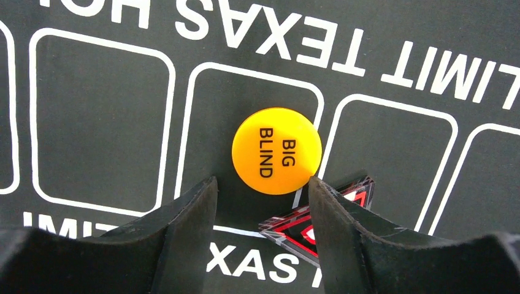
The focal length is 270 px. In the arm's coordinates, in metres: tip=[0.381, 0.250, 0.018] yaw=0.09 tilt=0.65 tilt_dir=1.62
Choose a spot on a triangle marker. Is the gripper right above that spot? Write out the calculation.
Triangle marker: pixel (295, 227)
Where the gripper would land: (261, 193)
Offset right in the image ≈ 0.020 m
Offset up in the image ≈ -0.017 m
Image right, in the arm's axes = (cos(yaw), sin(yaw)) = (cos(0.09), sin(0.09)) = (0.996, 0.090)
Image up, in the arm's axes = (-sin(yaw), cos(yaw)) = (-0.090, 0.996)
Move = offset right × image right + offset up × image up = 0.020 × (0.996, 0.090) + (-0.017) × (-0.090, 0.996) = (0.021, -0.015) m
Target = tip + move = (0.381, 0.250) + (0.021, -0.015) = (0.402, 0.235) m
Distance to move = √(0.021² + (-0.015)²) = 0.026 m
Lined up (within 0.02 m)? 0.026 ≥ 0.02, so no
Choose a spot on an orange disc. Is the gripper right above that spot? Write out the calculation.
Orange disc: pixel (276, 151)
Where the gripper would land: (261, 193)
Offset right in the image ≈ 0.007 m
Offset up in the image ≈ 0.027 m
Image right, in the arm's axes = (cos(yaw), sin(yaw)) = (cos(0.09), sin(0.09)) = (0.996, 0.090)
Image up, in the arm's axes = (-sin(yaw), cos(yaw)) = (-0.090, 0.996)
Move = offset right × image right + offset up × image up = 0.007 × (0.996, 0.090) + 0.027 × (-0.090, 0.996) = (0.005, 0.028) m
Target = tip + move = (0.381, 0.250) + (0.005, 0.028) = (0.386, 0.278) m
Distance to move = √(0.005² + 0.028²) = 0.028 m
Lined up (within 0.02 m)? 0.028 ≥ 0.02, so no
